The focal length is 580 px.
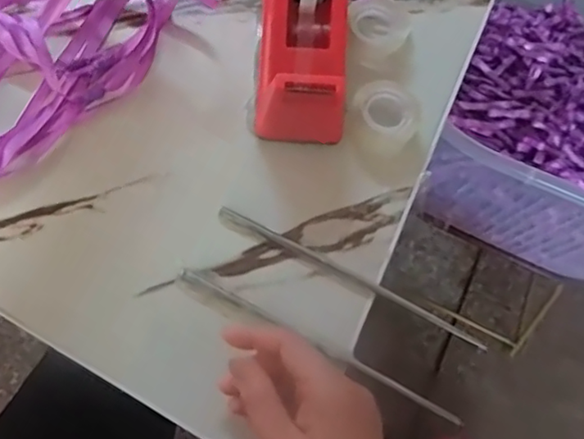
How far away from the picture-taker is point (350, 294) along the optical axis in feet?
1.311

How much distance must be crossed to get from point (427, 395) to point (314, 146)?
0.838 m

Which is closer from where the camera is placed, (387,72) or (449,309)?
(387,72)

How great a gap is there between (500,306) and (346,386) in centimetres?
93.4

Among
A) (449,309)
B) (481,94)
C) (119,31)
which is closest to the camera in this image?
(119,31)

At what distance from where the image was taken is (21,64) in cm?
41.6

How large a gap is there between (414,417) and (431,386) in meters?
0.061

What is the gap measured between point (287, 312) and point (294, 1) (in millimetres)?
206

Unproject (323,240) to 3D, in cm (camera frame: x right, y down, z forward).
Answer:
(1.9, 1.2, 41.1)

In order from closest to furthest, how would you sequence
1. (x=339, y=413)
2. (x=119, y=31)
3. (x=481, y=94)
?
(x=339, y=413) → (x=119, y=31) → (x=481, y=94)

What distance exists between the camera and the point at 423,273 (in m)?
1.205

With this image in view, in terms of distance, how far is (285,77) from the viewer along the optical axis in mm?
366

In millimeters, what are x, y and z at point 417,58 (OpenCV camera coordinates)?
(95, -125, 460)

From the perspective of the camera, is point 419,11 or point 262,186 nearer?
point 262,186

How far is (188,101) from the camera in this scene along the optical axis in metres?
0.426

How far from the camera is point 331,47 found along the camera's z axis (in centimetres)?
39.7

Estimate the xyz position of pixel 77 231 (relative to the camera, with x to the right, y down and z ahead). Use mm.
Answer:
(-148, 9, 390)

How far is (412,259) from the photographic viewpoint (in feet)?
3.971

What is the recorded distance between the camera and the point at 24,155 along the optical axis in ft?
1.285

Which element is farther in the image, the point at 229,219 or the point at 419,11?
the point at 419,11

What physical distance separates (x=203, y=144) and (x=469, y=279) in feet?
2.945

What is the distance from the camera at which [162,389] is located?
0.373 meters

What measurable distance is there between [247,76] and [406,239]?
82.6 cm
